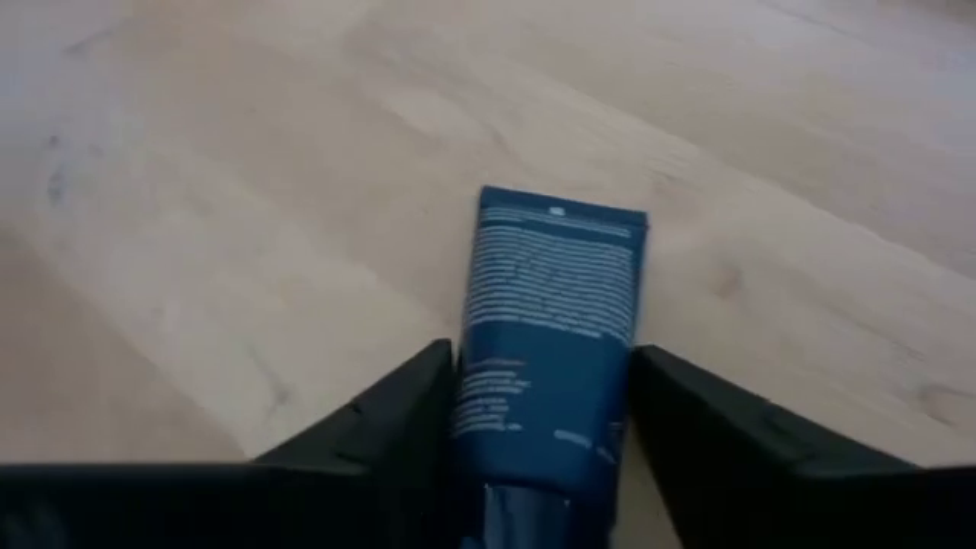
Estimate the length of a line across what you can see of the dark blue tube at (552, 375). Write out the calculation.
True span ≈ 3.1 cm
Opposite edges: (459, 365), (627, 384)
Apparent span = sqrt((627 - 459)^2 + (384 - 365)^2) = 169 px
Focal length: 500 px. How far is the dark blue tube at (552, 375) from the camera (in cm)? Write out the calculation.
Distance from the camera = focal length * true span / apparent span = 500 * 3.1 / 169 = 9.2 cm
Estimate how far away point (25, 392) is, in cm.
9.4
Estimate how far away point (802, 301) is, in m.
0.11
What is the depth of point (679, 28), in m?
0.16
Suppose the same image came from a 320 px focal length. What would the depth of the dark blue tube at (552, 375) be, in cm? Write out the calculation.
Distance from the camera = focal length * true span / apparent span = 320 * 3.1 / 169 = 5.9 cm
